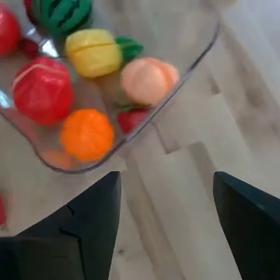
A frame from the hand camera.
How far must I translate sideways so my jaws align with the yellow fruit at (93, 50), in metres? Left by 0.067 m
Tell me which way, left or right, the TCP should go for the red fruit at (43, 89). Left
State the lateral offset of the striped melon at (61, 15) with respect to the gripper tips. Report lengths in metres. Left by 0.101 m
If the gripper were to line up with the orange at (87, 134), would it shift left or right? Left
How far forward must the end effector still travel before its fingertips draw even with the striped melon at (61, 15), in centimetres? 18.7 cm
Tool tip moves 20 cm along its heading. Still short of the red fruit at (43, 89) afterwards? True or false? False
